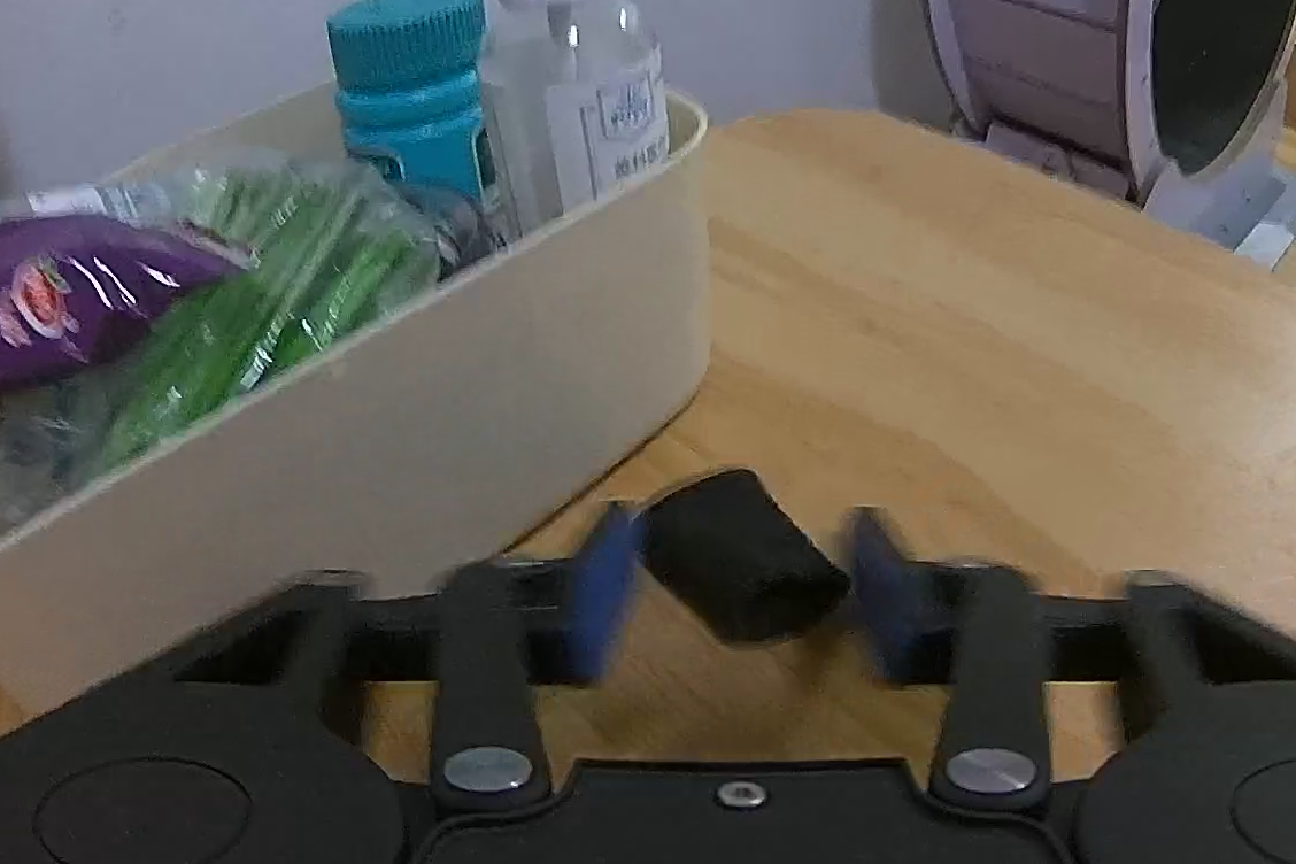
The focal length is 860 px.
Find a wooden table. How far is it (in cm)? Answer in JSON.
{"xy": [1005, 339], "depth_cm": 22.8}
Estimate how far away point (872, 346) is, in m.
0.230
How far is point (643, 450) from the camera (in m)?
0.202
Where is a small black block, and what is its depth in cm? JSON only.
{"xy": [747, 557], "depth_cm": 14.7}
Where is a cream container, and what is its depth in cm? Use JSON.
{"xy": [442, 408], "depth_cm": 13.7}
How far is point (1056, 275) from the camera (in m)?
0.253
